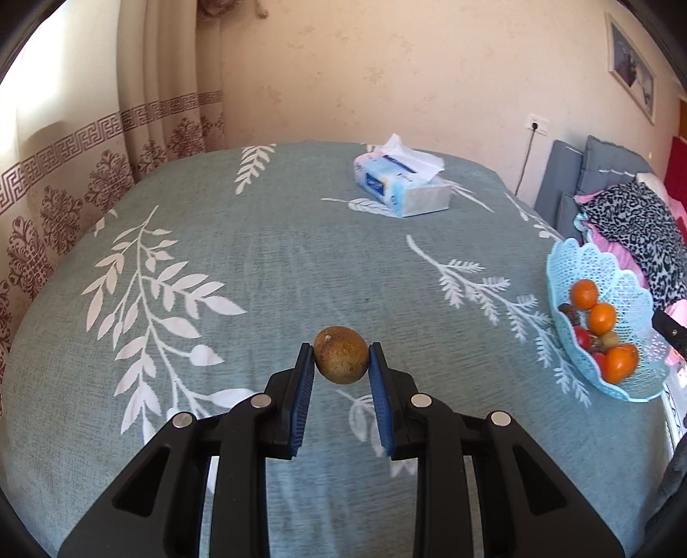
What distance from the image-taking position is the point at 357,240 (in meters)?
0.28

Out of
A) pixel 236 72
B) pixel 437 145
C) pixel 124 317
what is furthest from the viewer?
pixel 437 145

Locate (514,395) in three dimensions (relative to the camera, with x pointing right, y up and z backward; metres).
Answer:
(0.136, -0.088, -0.161)

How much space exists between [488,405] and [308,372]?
145mm

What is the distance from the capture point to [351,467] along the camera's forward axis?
13.0 centimetres

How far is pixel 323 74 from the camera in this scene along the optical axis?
2.631 ft

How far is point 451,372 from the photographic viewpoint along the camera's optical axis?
179 mm

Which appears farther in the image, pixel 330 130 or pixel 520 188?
pixel 520 188

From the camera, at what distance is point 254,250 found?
264mm

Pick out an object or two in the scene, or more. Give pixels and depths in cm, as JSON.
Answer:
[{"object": "teal leaf-print tablecloth", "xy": [266, 266], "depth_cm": 25.0}, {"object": "tissue box", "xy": [402, 185], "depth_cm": 30.1}, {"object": "brown-green kiwi", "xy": [340, 359], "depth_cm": 10.7}, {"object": "light-blue lattice fruit basket", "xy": [563, 266], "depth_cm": 23.0}]

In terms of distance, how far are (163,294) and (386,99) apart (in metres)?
1.09

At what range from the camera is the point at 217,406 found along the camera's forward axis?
15.1 cm

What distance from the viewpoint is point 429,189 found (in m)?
0.31

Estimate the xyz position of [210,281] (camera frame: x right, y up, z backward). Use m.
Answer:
(-0.124, 0.002, -0.230)

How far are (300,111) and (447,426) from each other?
1132 mm

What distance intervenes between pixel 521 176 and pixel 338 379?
1.59 meters

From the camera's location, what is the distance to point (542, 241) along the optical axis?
31.8cm

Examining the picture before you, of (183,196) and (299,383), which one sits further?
(183,196)
